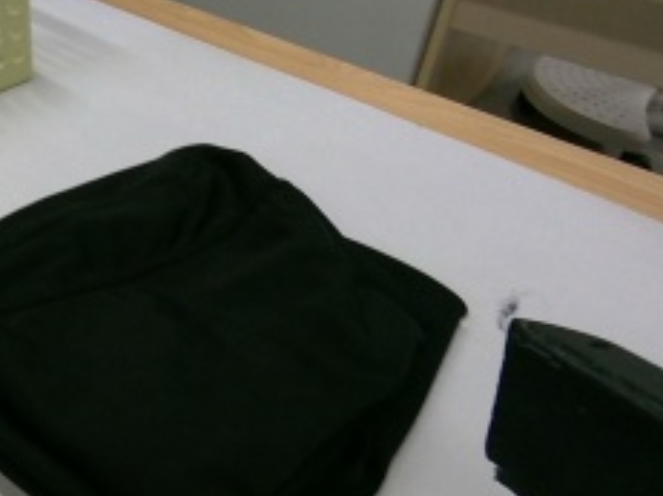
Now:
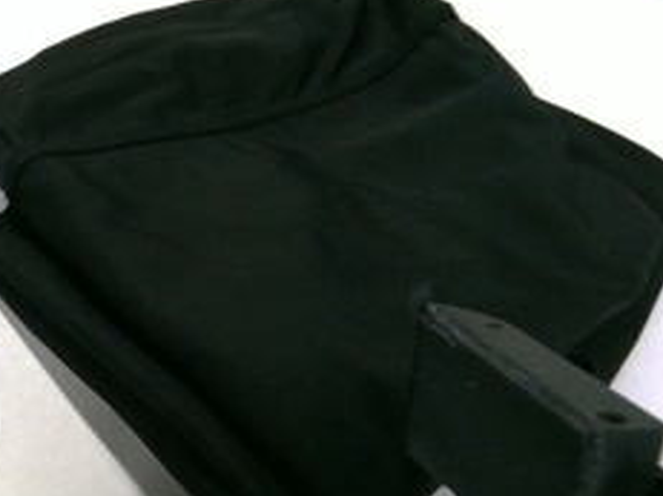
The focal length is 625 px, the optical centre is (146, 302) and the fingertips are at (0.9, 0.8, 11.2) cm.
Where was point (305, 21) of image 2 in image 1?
[172, 195]
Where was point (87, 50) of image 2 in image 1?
[9, 231]
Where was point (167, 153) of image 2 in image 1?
[70, 306]
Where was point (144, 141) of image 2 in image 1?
[52, 299]
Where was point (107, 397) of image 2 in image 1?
[31, 493]
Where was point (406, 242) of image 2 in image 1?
[243, 358]
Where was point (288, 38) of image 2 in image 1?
[158, 210]
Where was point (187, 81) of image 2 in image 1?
[84, 249]
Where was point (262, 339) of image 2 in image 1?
[135, 440]
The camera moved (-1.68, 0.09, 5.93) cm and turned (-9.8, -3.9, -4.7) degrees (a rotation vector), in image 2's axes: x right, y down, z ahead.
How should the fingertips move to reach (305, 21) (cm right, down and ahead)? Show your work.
Same point in image 1: (172, 195)
Lens distortion: small
With the camera's turn undone = (172, 195) rotated by (9.8, 3.9, 4.7) degrees = (231, 84)
Shift in x = 231 - 305 = -74 px
Pixels from centre = 231 - 146 = 85 px
Depth = (focal length · move right - pixels from centre · move ahead) / shift = (625 · (-1.68) - 85 · 5.93) / (-74) = (-1050 - 504.05) / (-74) = -1554.05 / (-74) = 21.0 cm
Right of the camera = (x - centre x) · depth / focal length = (305 - 146) · 21.0 / 625 = 5.3 cm
Down from the camera = (y - centre y) · depth / focal length = (21 - 302) · 21.0 / 625 = -9.4 cm
Offset = (right, down, depth) - fingertips = (5.3, -9.4, 21.0) - (0.9, 0.8, 11.2) = (4.4, -10.2, 9.8) cm
Would the fingertips close on that exact spot? no
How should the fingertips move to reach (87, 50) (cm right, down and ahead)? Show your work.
Same point in image 1: (9, 231)
Lens distortion: small
With the camera's turn undone = (9, 231) rotated by (9.8, 3.9, 4.7) degrees = (60, 111)
Shift in y = 111 - 50 = 61 px
Pixels from centre = 111 - 302 = -191 px
Depth = (focal length · move down - pixels from centre · move ahead) / shift = (625 · 0.09 - (-191) · 5.93) / 61 = (56.25 - (-1132.63)) / 61 = 1188.88 / 61 = 19.5 cm
Right of the camera = (x - centre x) · depth / focal length = (87 - 146) · 19.5 / 625 = -1.8 cm
Down from the camera = (y - centre y) · depth / focal length = (50 - 302) · 19.5 / 625 = -7.9 cm
Offset = (right, down, depth) - fingertips = (-1.8, -7.9, 19.5) - (0.9, 0.8, 11.2) = (-2.7, -8.7, 8.3) cm
Would the fingertips close on that exact spot? no
